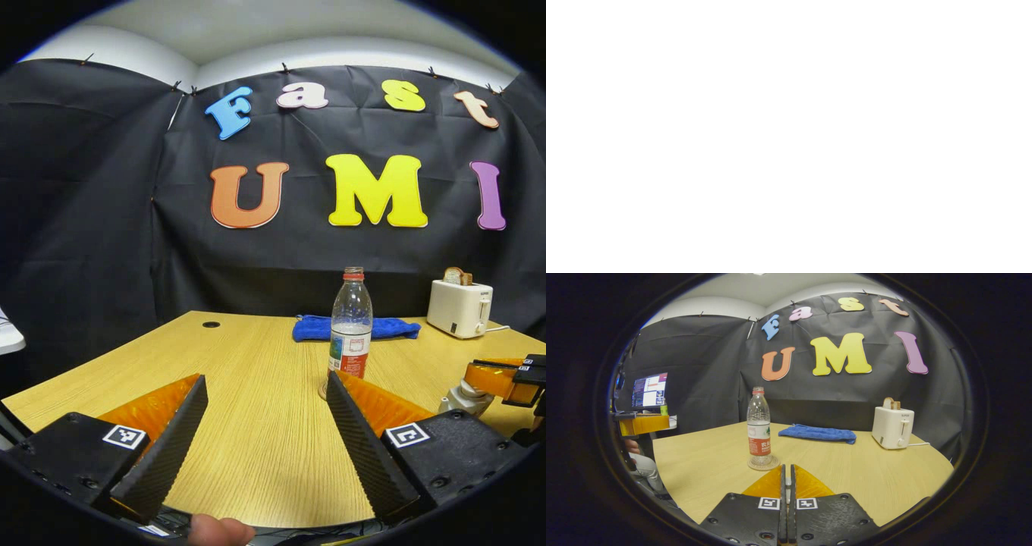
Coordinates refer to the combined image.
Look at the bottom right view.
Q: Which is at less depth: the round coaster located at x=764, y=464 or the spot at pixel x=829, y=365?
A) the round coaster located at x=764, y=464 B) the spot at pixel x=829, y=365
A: A)
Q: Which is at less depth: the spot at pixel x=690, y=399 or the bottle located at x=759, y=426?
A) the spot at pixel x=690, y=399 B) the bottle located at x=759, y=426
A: B)
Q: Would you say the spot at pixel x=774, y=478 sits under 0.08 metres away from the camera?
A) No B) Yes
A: A)
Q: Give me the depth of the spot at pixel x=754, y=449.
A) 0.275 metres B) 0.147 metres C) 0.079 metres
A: A)
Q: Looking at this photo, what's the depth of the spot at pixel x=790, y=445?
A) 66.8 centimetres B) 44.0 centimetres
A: B)
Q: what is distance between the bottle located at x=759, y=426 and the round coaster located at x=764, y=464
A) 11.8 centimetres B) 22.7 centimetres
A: A)
